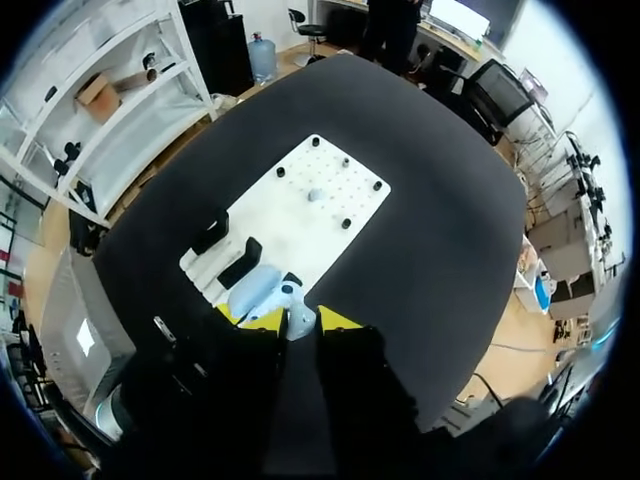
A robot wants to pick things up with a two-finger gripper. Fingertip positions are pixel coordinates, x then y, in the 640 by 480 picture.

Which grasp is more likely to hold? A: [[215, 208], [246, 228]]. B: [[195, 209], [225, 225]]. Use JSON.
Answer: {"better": "A", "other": "finger_hits_object"}

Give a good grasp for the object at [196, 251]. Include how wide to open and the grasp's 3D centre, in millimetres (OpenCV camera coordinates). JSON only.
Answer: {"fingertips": [[205, 225], [223, 246]], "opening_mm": 43, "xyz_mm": [-125, 3, 263]}

